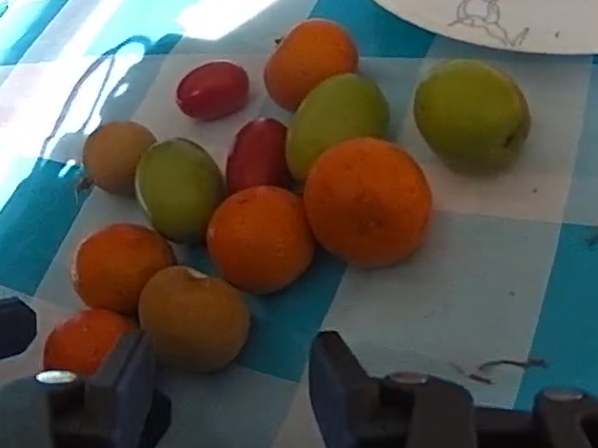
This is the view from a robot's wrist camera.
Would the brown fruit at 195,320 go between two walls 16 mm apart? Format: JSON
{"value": false}
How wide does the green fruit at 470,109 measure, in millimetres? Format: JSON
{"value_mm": 32}
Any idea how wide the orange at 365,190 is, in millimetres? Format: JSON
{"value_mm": 32}
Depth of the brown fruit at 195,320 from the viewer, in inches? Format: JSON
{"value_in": 7.2}
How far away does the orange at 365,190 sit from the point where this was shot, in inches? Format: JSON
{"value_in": 6.8}
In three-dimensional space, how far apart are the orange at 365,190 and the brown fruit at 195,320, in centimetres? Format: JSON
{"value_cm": 5.5}
